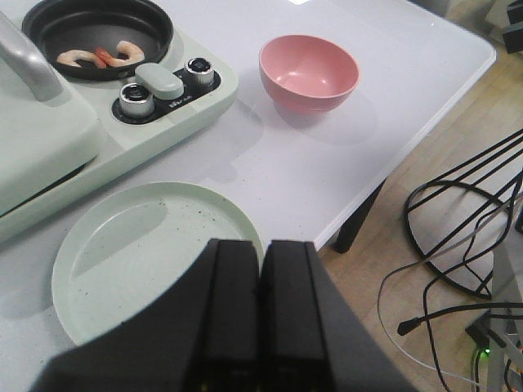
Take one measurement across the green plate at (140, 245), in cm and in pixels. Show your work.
Physical size ≈ 18.0 cm
Edges: (52, 290), (234, 205)
Apparent size = √((234 − 52)² + (290 − 205)²) = 201 px
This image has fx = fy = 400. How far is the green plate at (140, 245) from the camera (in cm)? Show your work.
Distance = focal length × physical size ÷ apparent size = 400 × 18.0 ÷ 201 = 35.8 cm
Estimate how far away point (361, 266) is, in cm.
148.4
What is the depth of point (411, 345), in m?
1.327
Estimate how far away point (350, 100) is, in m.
0.593
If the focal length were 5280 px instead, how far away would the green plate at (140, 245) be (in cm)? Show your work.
Distance = focal length × physical size ÷ apparent size = 5280 × 18.0 ÷ 201 = 472.8 cm
